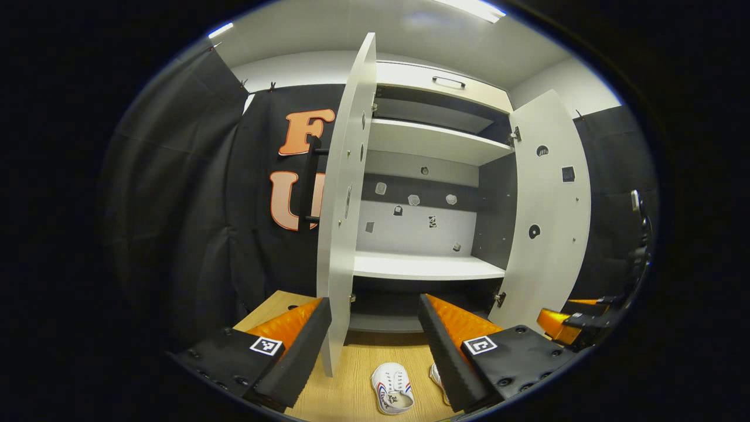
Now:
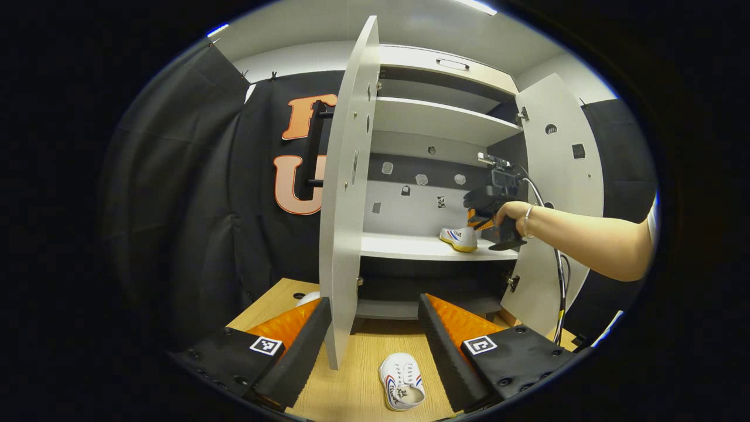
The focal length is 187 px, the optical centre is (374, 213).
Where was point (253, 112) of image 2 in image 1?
[251, 124]
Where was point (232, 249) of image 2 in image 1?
[228, 261]
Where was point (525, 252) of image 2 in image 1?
[512, 270]
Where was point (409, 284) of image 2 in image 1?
[400, 299]
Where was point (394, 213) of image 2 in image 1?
[386, 232]
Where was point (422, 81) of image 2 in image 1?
[418, 100]
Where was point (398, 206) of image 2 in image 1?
[390, 225]
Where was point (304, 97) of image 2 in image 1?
[302, 111]
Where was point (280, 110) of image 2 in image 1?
[278, 124]
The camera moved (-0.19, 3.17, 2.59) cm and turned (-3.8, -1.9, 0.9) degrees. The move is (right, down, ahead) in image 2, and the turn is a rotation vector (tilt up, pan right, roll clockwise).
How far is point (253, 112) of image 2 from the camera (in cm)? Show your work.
Same point in image 1: (251, 124)
Lens distortion: too large to triangulate
Estimated depth ~ 74.2 cm
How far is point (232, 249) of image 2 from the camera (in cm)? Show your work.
Same point in image 1: (228, 261)
Lens distortion: too large to triangulate
Estimated depth ~ 68.9 cm
